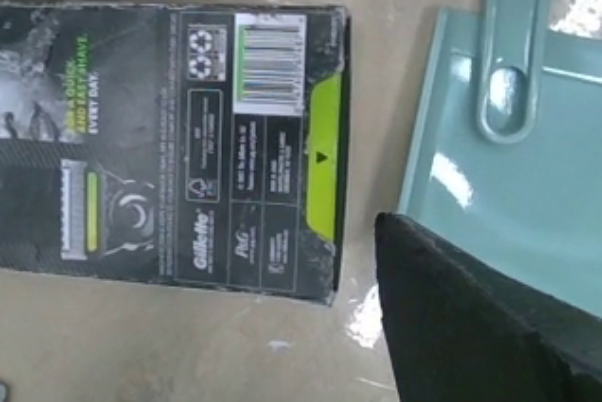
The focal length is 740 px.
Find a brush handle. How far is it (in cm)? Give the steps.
Position in the image: (510, 57)
Edges: (484, 26), (546, 33)
Span in the image = √((546 - 484)² + (33 - 26)²) = 62 px
Actual span ≈ 2.2 cm
Distance from the camera = focal length · actual span / span in the image = 740 · 2.2 / 62 = 26.3 cm
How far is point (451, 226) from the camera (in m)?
0.283
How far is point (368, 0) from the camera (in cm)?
28.1
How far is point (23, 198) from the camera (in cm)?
26.1
